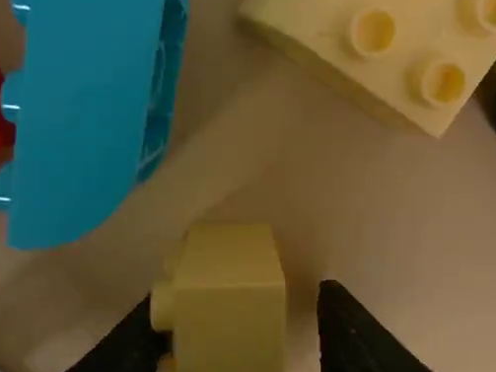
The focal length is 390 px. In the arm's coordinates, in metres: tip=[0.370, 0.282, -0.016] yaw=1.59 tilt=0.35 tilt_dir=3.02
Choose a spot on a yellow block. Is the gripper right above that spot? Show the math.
Yellow block: pixel (229, 319)
Where the gripper would land: (248, 304)
Error right in the image ≈ -0.005 m
Error up in the image ≈ 0.011 m (measured in the arm's xy plane; from this camera angle, the point appears below the landing spot)
Image right, in the arm's axes = (cos(yaw), sin(yaw)) = (cos(1.59), sin(1.59)) = (-0.019, 1.000)
Image up, in the arm's axes = (-sin(yaw), cos(yaw)) = (-1.000, -0.019)
Move = error right × image right + error up × image up = -0.005 × (-0.019, 1.000) + 0.011 × (-1.000, -0.019) = (-0.011, -0.005) m
Goal = tip + move = (0.370, 0.282) + (-0.011, -0.005) = (0.359, 0.277) m
Length of the move = √((-0.011)² + (-0.005)²) = 0.012 m
Lined up (within 0.02 m)? 0.012 < 0.02, so yes
